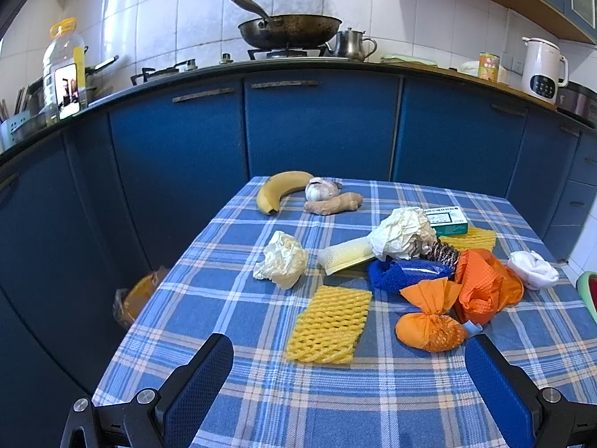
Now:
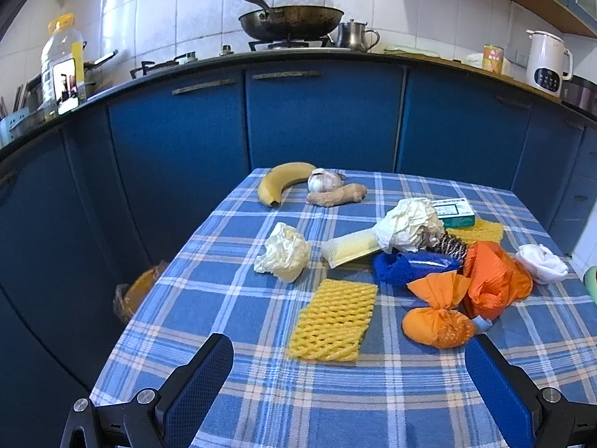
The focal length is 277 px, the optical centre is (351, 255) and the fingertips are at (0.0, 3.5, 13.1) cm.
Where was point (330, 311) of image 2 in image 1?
[326, 316]
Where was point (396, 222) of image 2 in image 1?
[390, 230]
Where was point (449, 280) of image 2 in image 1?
[441, 286]
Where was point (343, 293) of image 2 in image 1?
[338, 299]
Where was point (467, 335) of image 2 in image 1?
[457, 339]
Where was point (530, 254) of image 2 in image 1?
[521, 260]
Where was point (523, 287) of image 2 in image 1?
[514, 293]
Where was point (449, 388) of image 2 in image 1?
[441, 390]
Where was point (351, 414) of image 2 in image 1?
[346, 414]
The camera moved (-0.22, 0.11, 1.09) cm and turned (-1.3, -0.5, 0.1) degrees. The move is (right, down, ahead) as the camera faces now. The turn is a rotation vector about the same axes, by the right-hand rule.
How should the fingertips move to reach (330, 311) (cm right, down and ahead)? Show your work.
In image 1: (326, 316)
Lens distortion: small
With the camera's turn undone = (326, 316) rotated by (1.3, 0.5, -0.1) degrees = (329, 309)
Shift in y = 309 - 311 = -2 px, too small to triangulate
Depth ≈ 23.2 cm
Right of the camera = (x - centre x) * depth / focal length = (330 - 351) * 23.2 / 277 = -1.8 cm
Down from the camera = (y - centre y) * depth / focal length = (311 - 255) * 23.2 / 277 = 4.7 cm
Offset = (right, down, depth) - fingertips = (-1.8, 4.7, 23.2) - (0.0, 3.5, 13.1) = (-1.8, 1.2, 10.1) cm
Would the fingertips close on that exact spot? no
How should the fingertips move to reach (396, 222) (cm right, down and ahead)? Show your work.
In image 1: (390, 230)
Lens distortion: small
With the camera's turn undone = (390, 230) rotated by (1.3, 0.5, -0.1) degrees = (393, 224)
Shift in x = 393 - 396 = -3 px, too small to triangulate
Depth ≈ 25.6 cm
Right of the camera = (x - centre x) * depth / focal length = (396 - 351) * 25.6 / 277 = 4.2 cm
Down from the camera = (y - centre y) * depth / focal length = (222 - 255) * 25.6 / 277 = -3.0 cm
Offset = (right, down, depth) - fingertips = (4.2, -3.0, 25.6) - (0.0, 3.5, 13.1) = (4.2, -6.5, 12.5) cm
Would the fingertips close on that exact spot? no
